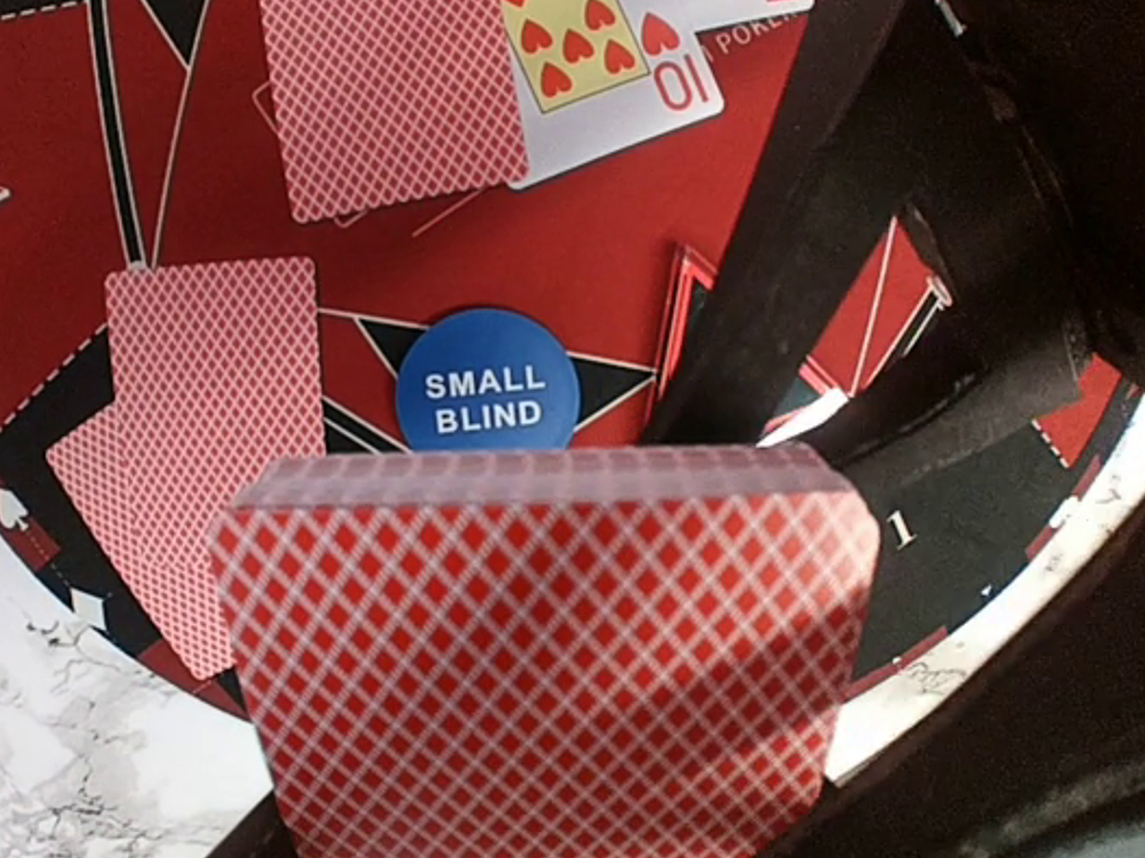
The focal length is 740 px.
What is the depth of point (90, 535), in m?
0.20
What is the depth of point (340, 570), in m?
0.07
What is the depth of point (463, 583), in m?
0.07
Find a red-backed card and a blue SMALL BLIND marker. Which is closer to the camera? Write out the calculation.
Red-backed card: at (546, 676), depth ~ 6.8 cm
Blue SMALL BLIND marker: at (489, 383), depth ~ 19.2 cm
Depths: 6.8 < 19.2
Closer to the camera: red-backed card
